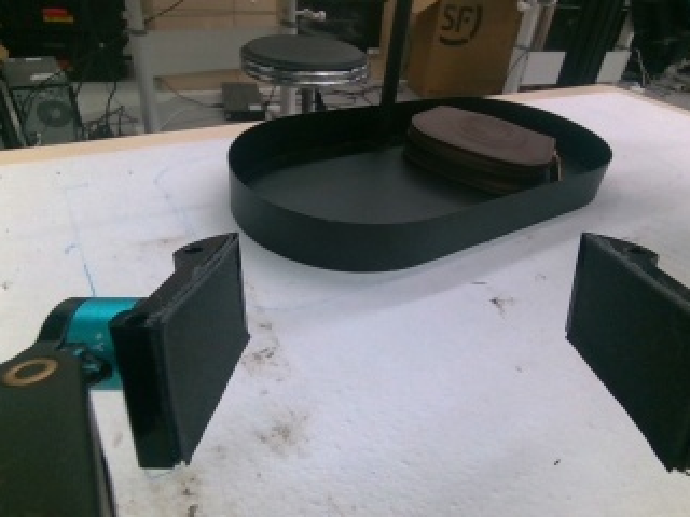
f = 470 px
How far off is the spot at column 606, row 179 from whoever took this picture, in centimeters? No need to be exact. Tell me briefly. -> About 41 cm from the camera.
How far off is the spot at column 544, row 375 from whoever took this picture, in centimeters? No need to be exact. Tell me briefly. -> About 20 cm from the camera.
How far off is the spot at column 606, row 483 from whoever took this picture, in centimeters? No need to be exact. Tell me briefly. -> About 16 cm from the camera.
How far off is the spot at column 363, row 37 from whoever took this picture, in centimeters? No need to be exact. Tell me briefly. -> About 219 cm from the camera.
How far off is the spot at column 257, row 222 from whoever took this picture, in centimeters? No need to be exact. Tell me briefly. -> About 25 cm from the camera.
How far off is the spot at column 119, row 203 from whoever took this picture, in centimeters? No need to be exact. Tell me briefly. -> About 29 cm from the camera.
